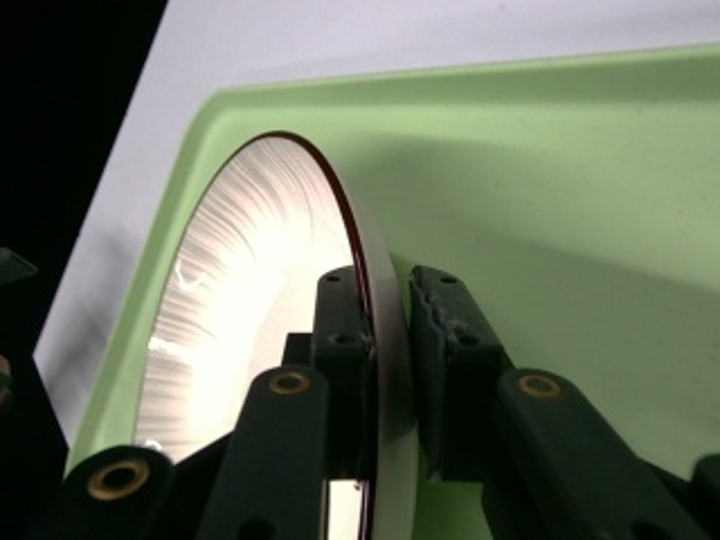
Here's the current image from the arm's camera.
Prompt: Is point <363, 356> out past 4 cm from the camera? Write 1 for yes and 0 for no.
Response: 1

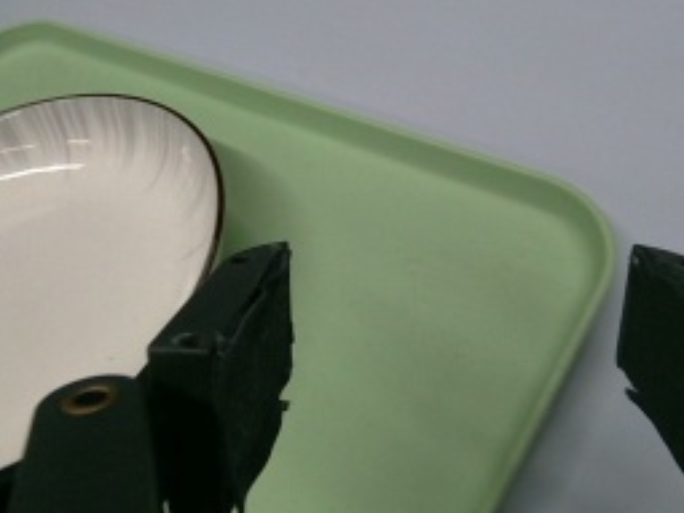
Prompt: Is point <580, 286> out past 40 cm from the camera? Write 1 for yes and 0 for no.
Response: 0

